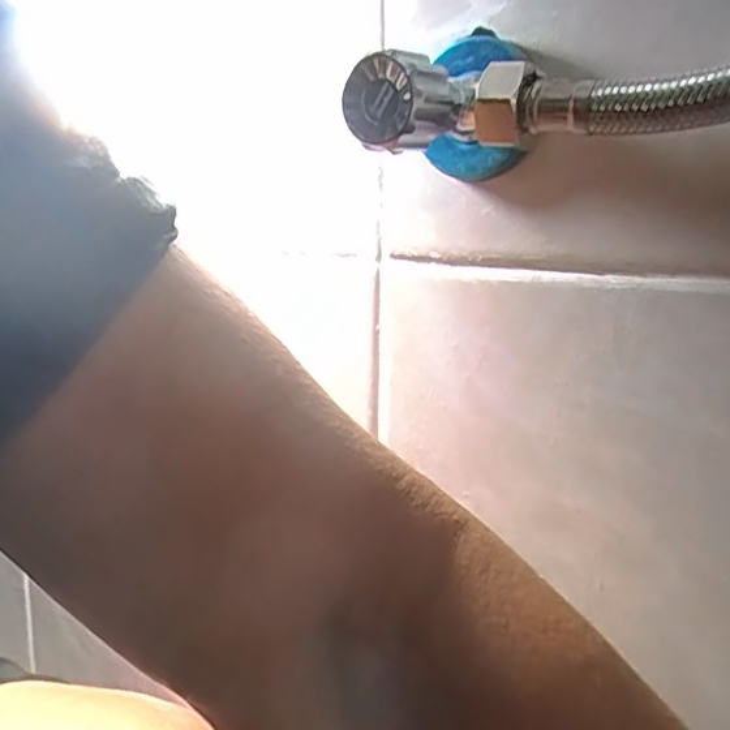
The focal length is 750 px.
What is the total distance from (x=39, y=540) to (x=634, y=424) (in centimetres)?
18.1

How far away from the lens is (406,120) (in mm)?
202

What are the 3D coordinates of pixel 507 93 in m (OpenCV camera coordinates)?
(0.040, -0.076, 0.211)

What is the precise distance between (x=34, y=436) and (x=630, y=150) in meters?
0.18

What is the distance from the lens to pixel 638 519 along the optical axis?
249mm

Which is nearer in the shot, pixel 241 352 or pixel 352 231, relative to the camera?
pixel 241 352

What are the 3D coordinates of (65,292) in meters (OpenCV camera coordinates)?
(-0.075, -0.018, 0.188)

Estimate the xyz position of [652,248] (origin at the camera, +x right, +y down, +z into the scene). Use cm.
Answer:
(8.8, -3.6, 23.2)

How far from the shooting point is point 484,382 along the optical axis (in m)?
0.27

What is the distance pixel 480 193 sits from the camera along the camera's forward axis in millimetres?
258

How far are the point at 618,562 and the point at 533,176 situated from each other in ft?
0.43

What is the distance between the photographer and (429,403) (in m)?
0.29

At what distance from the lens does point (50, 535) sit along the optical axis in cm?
19.7

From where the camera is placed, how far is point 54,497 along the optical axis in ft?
0.64

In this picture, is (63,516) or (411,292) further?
(411,292)

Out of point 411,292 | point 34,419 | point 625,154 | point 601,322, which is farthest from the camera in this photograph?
point 411,292

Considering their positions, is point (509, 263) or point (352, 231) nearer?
point (509, 263)

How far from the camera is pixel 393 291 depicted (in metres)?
0.29

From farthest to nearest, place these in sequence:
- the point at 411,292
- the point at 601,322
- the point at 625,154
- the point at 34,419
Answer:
the point at 411,292 → the point at 601,322 → the point at 625,154 → the point at 34,419

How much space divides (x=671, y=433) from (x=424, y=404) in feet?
0.29

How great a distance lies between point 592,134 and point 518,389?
9.1 centimetres

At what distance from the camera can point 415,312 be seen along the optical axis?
0.28m
